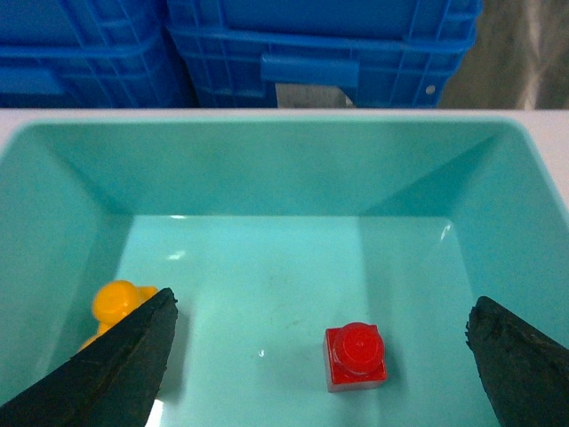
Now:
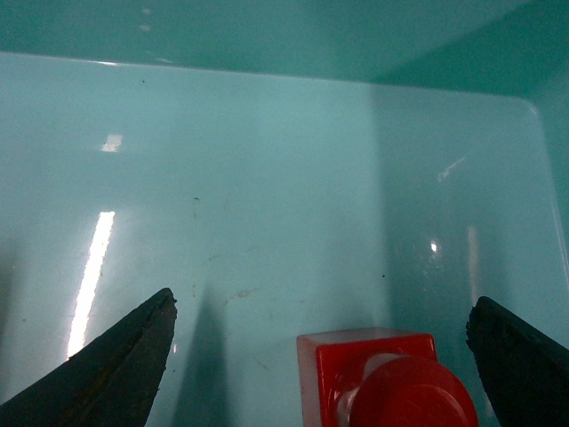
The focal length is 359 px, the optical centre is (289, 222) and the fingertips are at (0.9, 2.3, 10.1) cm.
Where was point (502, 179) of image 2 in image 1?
[433, 260]
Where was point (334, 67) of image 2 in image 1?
[335, 211]
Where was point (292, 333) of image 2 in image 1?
[320, 341]
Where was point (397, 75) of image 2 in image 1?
[371, 211]
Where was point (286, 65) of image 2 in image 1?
[304, 210]
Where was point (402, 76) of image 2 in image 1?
[374, 211]
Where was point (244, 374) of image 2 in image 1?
[296, 362]
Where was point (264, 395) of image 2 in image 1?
[306, 372]
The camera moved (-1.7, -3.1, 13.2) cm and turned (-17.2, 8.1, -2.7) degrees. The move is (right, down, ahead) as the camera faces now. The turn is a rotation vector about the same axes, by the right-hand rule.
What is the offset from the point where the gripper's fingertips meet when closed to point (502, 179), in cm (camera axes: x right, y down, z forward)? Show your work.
In image 1: (433, 260)
Lens distortion: small
With the camera's turn undone = (433, 260) rotated by (17.2, -8.1, 2.7) degrees = (378, 157)
Shift in x = 378 - 502 = -124 px
Pixels from centre = 378 - 289 = 89 px
Depth = (focal length · move right - pixels from centre · move ahead) / shift = (359 · (-1.7) - 89 · 13.2) / (-124) = (-610.3 - 1174.8) / (-124) = -1785.1 / (-124) = 14.4 cm
Right of the camera ≈ 8.7 cm
Down from the camera ≈ -1.8 cm
From the fingertips = (right, down, depth) - fingertips = (8.7, -1.8, 14.4) - (0.9, 2.3, 10.1) = (7.8, -4.1, 4.3) cm
Between the fingers? no
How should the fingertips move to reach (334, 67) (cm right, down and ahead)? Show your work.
In image 1: (335, 211)
Lens distortion: small
With the camera's turn undone = (335, 211) rotated by (17.2, -8.1, 2.7) degrees = (288, 100)
Shift in x = 288 - 334 = -46 px
Pixels from centre = 288 - 289 = -1 px
Depth = (focal length · move right - pixels from centre · move ahead) / shift = (359 · (-1.7) - (-1) · 13.2) / (-46) = (-610.3 - (-13.2)) / (-46) = -597.1 / (-46) = 13.0 cm
Right of the camera = (x - centre x) · depth / focal length = (334 - 289) · 13.0 / 359 = 1.6 cm
Down from the camera = (y - centre y) · depth / focal length = (67 - 222) · 13.0 / 359 = -5.6 cm
From the fingertips = (right, down, depth) - fingertips = (1.6, -5.6, 13.0) - (0.9, 2.3, 10.1) = (0.7, -7.9, 2.9) cm
Between the fingers? no
